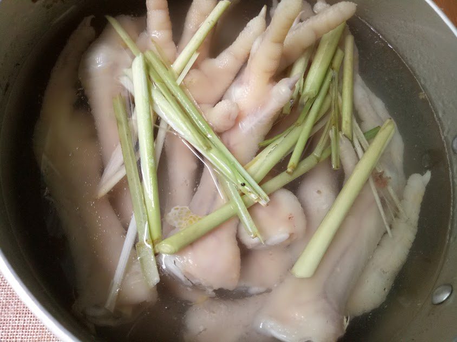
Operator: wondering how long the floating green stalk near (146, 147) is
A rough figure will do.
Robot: 9 cm.
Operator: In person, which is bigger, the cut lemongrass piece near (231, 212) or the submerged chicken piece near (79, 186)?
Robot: The submerged chicken piece.
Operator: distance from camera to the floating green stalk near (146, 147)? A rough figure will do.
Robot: 27 cm.
